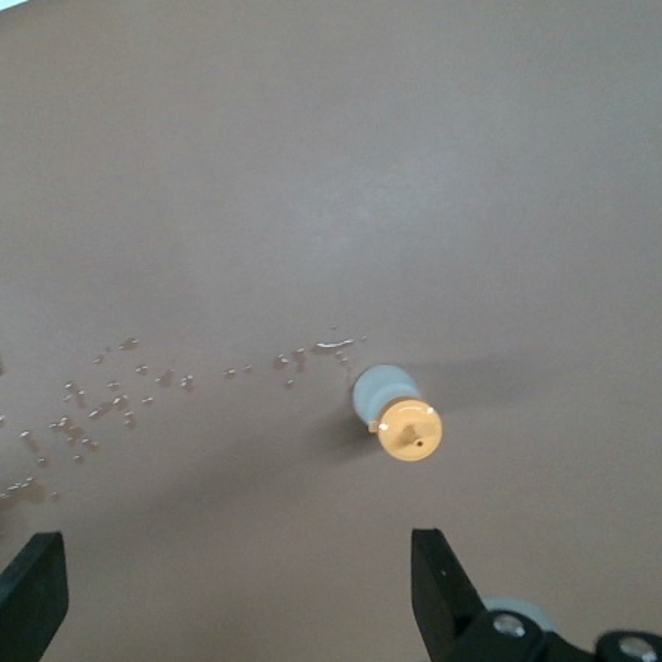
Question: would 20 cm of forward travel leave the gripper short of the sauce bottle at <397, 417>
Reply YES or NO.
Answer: YES

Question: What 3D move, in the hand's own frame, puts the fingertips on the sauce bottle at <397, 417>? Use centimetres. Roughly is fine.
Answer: 11 cm to the right; 6 cm down; 32 cm forward

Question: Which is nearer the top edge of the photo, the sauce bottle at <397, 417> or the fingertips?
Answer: the sauce bottle at <397, 417>

